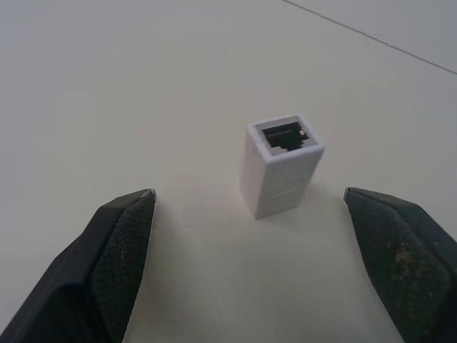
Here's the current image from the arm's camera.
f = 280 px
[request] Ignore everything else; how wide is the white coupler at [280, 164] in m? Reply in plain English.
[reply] I'd put it at 0.027 m.
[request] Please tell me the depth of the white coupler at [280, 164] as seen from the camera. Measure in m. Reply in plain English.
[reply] 0.081 m from the camera.
